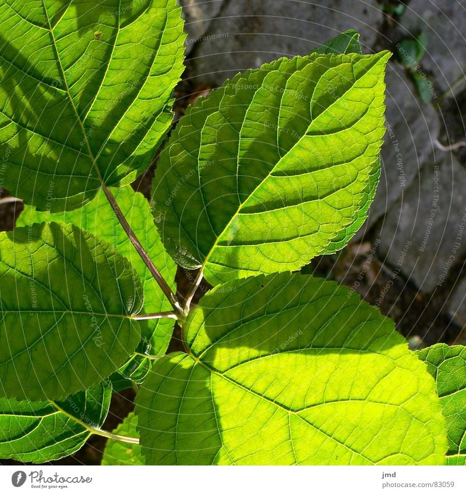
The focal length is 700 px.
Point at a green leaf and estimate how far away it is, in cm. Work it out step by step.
Position in the image: (289, 383)
Edges: (147, 378), (434, 387)
Apparent span = sqrt((434 - 147)**2 + (387 - 378)**2) = 287 px
Actual span ~ 11.2 cm
Distance = focal length * actual span / apparent span = 700 * 11.2 / 287 = 27.3 cm
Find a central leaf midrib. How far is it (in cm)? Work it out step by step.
Position in the image: (276, 164)
Edges: (201, 267), (376, 60)
Apparent span = sqrt((376 - 201)**2 + (267 - 60)**2) = 271 px
Actual span ~ 10.9 cm
Distance = focal length * actual span / apparent span = 700 * 10.9 / 271 = 28.2 cm
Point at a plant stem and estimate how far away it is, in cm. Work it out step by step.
Position in the image: (143, 252)
Edges: (102, 184), (181, 313)
Apparent span = sqrt((181 - 102)**2 + (313 - 184)**2) = 151 px
Actual span ~ 6.2 cm
Distance = focal length * actual span / apparent span = 700 * 6.2 / 151 = 28.7 cm
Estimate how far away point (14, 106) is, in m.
0.268
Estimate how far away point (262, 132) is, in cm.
27.1
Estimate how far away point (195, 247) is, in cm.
28.4
